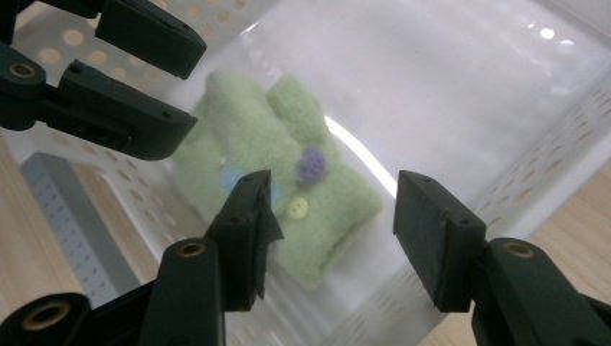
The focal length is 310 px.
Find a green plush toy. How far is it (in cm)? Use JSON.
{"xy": [261, 131], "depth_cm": 13.5}
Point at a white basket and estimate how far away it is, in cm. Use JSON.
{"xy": [463, 85], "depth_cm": 19.4}
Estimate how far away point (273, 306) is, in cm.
17.4
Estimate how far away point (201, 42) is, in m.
0.142
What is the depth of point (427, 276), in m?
0.081
